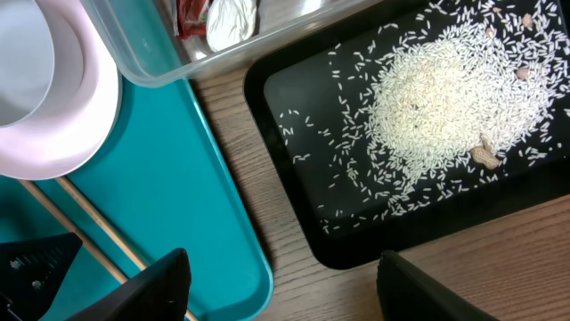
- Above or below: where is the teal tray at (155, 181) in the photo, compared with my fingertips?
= above
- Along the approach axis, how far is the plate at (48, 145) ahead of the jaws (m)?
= 0.182
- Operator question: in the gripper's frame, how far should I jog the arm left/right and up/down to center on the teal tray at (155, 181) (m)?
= 0.125 to the left; 0.065 down
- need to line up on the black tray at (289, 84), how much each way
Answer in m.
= 0.005 to the right; 0.025 up
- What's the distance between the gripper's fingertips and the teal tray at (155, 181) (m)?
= 0.224
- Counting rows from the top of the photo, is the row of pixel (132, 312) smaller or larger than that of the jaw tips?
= larger
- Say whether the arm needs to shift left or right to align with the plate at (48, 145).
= left
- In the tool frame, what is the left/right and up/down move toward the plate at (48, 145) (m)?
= 0.226 to the left; 0.031 down
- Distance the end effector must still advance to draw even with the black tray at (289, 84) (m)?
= 0.187
